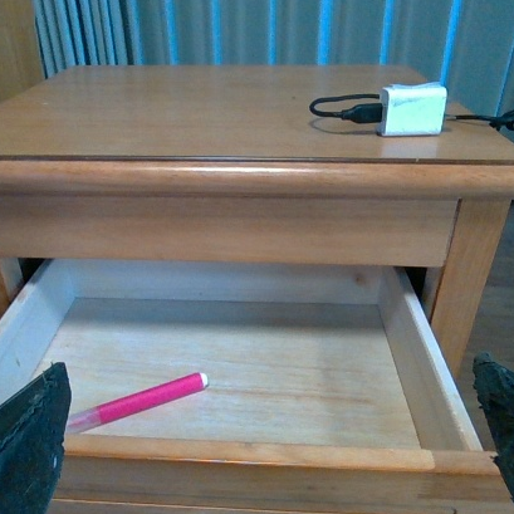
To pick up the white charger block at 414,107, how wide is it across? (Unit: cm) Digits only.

4.9

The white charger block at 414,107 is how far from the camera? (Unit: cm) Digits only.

38.4

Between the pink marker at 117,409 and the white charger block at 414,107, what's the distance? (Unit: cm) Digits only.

33.5

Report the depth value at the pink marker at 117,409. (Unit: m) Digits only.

0.408

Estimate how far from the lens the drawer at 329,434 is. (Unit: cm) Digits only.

39.4

